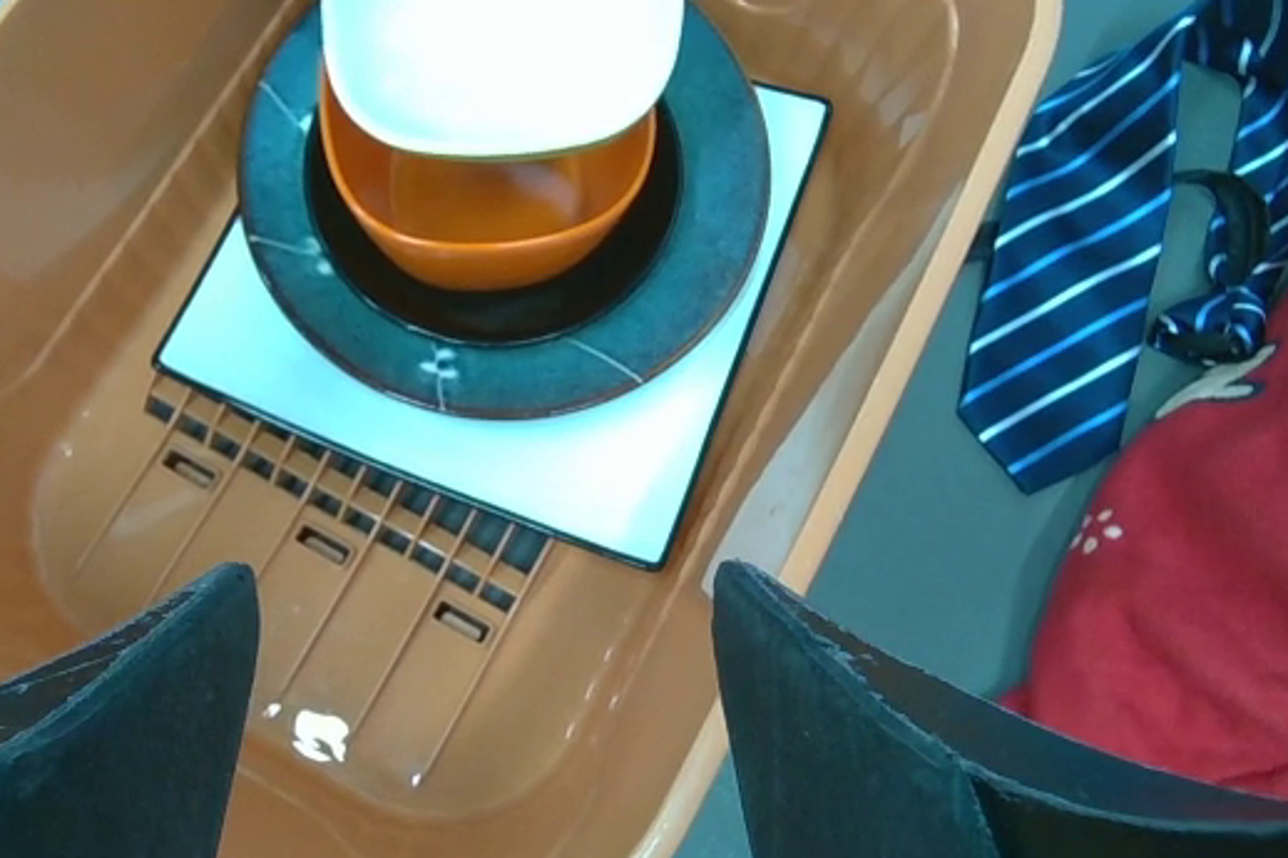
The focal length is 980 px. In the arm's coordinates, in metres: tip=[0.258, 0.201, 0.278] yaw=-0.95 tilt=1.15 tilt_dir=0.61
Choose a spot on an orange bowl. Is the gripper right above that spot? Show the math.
Orange bowl: pixel (468, 225)
Going straight down, the gripper lands at: (478, 670)
Offset right in the picture ≈ -0.005 m
Offset up in the picture ≈ 0.150 m
Picture right, in the arm's axes = (cos(yaw), sin(yaw)) = (cos(-0.95), sin(-0.95)) = (0.582, -0.813)
Picture up, in the arm's axes = (-sin(yaw), cos(yaw)) = (0.813, 0.582)
Move = offset right × picture right + offset up × picture up = -0.005 × (0.582, -0.813) + 0.150 × (0.813, 0.582) = (0.119, 0.091) m
New position = tip + move = (0.258, 0.201) + (0.119, 0.091) = (0.377, 0.292) m
Distance to move = √(0.119² + 0.091²) = 0.150 m
Lined up (within 0.02 m)? 0.150 ≥ 0.02, so no
